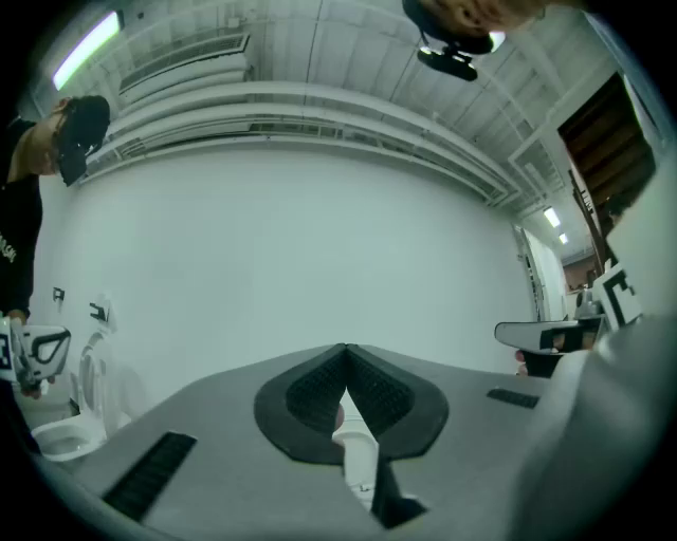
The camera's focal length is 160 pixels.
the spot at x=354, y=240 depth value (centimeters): 93.4
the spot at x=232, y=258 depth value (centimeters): 76.6
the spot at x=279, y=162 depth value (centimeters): 102.3
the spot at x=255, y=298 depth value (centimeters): 73.4
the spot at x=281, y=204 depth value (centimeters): 91.6
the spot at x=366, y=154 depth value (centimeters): 122.6
